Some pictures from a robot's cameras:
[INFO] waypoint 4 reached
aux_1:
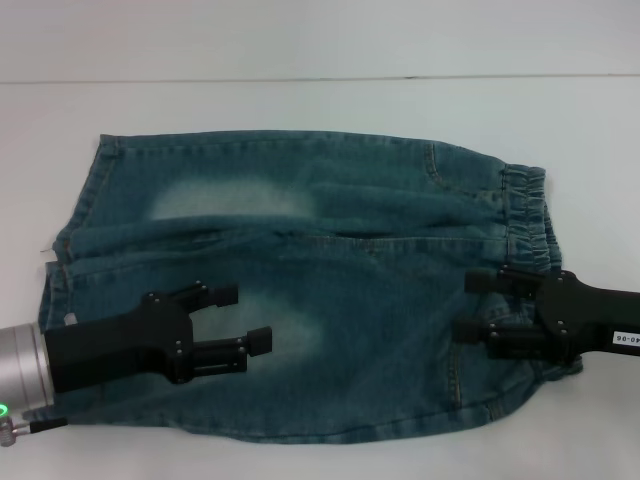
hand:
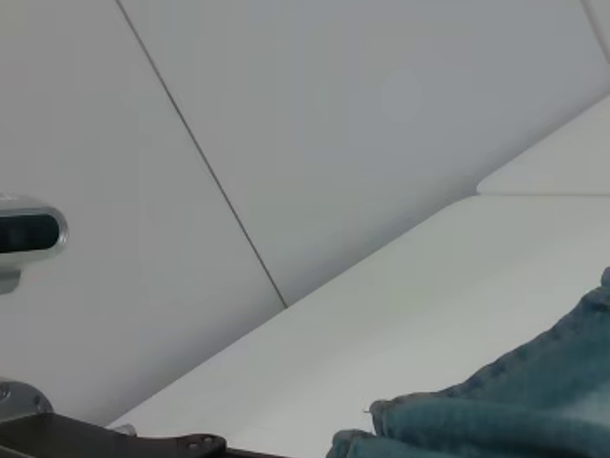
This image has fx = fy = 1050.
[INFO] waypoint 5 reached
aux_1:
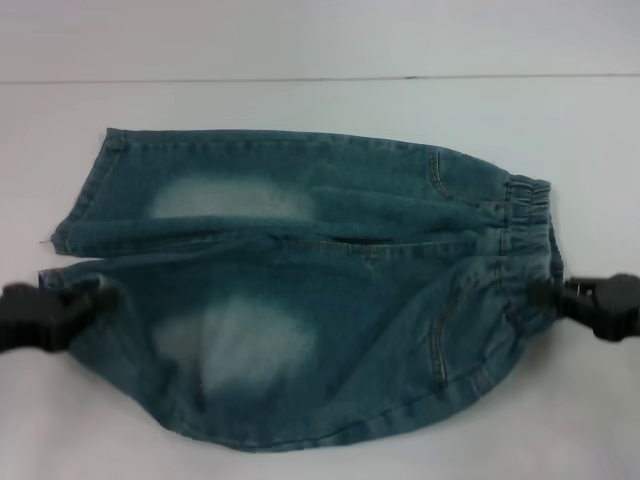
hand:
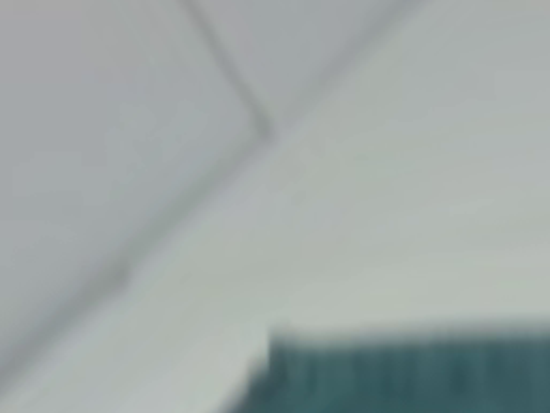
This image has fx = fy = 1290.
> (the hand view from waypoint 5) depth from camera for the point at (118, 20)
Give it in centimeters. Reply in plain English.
102.7 centimeters or so.
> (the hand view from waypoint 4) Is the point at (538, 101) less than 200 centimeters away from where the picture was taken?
yep
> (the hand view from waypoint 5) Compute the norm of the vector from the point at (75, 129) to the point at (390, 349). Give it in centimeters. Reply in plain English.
Best guess: 48.4 centimeters.
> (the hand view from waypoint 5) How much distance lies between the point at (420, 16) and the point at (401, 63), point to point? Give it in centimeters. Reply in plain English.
They're about 10.8 centimeters apart.
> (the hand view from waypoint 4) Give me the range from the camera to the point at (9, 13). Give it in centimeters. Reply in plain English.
Roughly 83.2 centimeters.
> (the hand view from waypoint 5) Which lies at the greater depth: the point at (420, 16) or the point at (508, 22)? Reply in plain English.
It's the point at (420, 16).
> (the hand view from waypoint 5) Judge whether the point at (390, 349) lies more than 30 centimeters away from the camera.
yep
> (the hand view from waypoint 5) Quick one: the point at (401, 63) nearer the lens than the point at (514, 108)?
nope
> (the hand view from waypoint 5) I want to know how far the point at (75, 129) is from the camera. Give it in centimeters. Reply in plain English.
Close to 100.6 centimeters.
